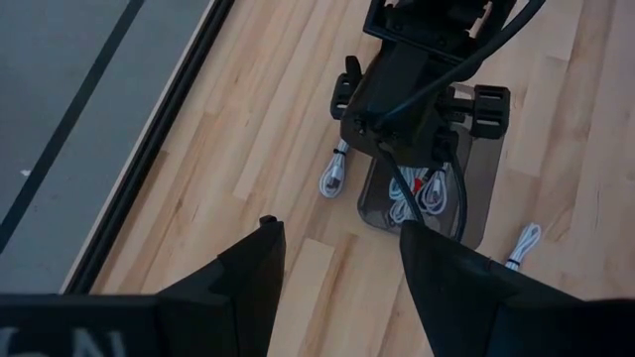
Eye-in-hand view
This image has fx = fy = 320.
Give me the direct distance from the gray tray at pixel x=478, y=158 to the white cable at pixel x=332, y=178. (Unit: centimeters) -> 21.0 cm.
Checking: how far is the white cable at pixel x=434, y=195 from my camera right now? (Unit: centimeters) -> 42.4 cm.
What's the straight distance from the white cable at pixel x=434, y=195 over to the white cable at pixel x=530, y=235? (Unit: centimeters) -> 13.3 cm.
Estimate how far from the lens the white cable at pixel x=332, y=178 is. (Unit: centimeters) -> 43.9 cm.
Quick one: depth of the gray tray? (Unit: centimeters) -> 45.3 cm.
